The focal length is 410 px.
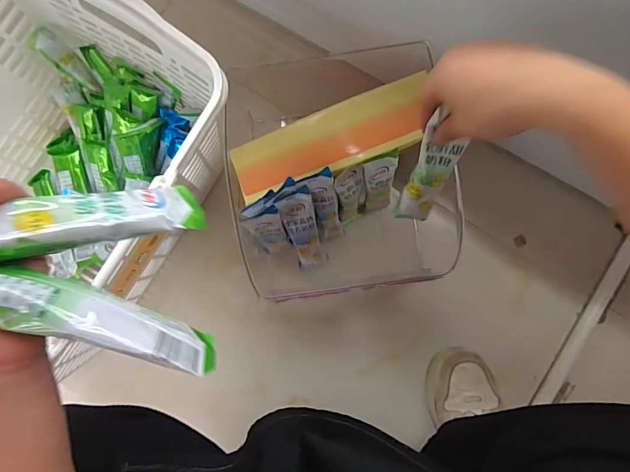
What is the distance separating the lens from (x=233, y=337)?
590mm

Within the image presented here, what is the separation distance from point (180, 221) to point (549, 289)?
0.552 metres

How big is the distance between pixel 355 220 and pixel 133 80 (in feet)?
1.149

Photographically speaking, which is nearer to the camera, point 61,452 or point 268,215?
point 61,452

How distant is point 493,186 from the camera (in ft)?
1.999

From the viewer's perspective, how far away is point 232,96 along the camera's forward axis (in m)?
0.612

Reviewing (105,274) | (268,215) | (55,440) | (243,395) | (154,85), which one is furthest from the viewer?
(243,395)

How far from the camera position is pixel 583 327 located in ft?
1.909

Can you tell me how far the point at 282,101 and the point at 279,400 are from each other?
1.466ft

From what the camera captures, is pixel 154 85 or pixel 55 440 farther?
pixel 154 85

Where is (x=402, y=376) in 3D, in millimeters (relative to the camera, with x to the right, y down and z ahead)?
(125, 201, 590)

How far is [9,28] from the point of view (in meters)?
0.449

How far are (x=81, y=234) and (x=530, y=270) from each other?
1.924 ft

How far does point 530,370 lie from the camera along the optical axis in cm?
58.4

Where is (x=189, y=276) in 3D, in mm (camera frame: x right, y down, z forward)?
(-187, 59, 597)

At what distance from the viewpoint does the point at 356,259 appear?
0.613 m

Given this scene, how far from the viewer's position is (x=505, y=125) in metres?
0.271

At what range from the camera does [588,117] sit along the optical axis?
23.3cm

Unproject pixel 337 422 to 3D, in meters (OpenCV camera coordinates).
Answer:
(0.019, 0.161, 0.355)

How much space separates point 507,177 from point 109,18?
1.820 feet

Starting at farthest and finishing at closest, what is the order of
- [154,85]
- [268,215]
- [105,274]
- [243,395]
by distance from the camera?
[243,395] > [154,85] > [268,215] > [105,274]

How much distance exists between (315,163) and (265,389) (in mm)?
333

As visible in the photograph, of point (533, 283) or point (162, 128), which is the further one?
point (533, 283)
